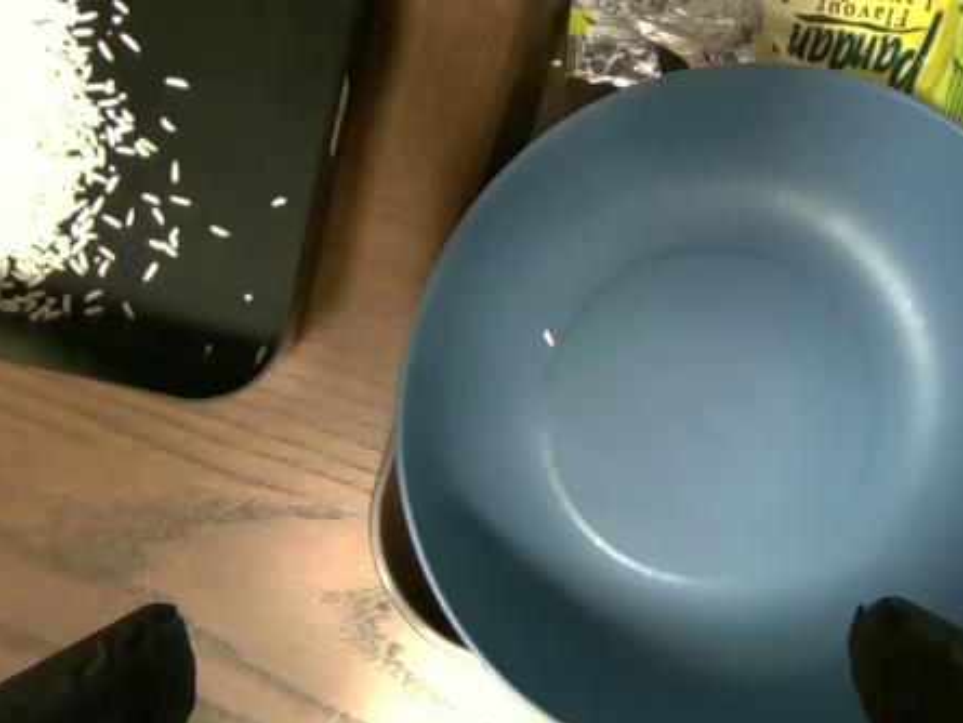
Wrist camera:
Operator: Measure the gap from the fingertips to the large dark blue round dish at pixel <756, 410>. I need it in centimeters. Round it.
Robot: 17 cm
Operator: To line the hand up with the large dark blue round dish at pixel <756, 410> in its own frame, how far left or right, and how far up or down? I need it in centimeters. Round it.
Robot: right by 8 cm, down by 4 cm
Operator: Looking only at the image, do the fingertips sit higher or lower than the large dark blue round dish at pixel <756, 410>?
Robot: lower
